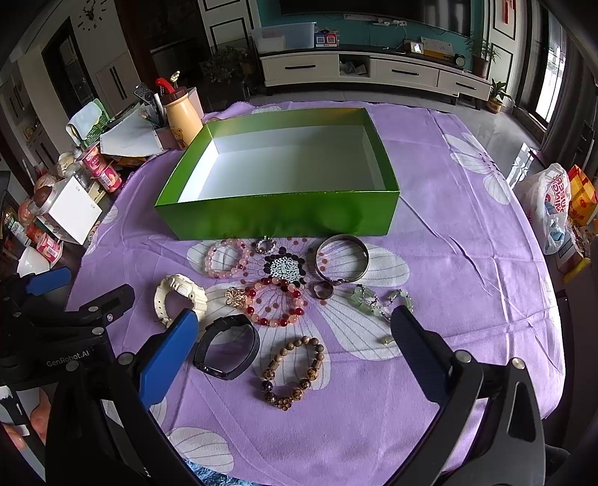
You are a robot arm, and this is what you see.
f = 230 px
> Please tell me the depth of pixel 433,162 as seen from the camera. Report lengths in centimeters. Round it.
33 cm
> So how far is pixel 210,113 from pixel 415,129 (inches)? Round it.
21 in
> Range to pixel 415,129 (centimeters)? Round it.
39 cm
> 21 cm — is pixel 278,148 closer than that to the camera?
no
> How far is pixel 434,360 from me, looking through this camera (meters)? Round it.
0.06 m
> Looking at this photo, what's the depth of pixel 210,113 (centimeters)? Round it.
54 cm
